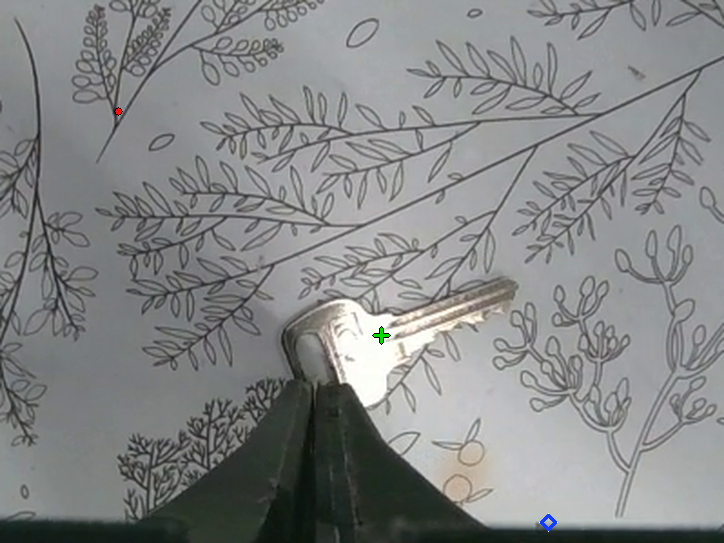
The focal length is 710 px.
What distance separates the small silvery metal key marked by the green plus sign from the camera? 15.6 centimetres
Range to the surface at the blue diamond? 16.6 centimetres
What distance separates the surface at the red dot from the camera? 14.4 centimetres
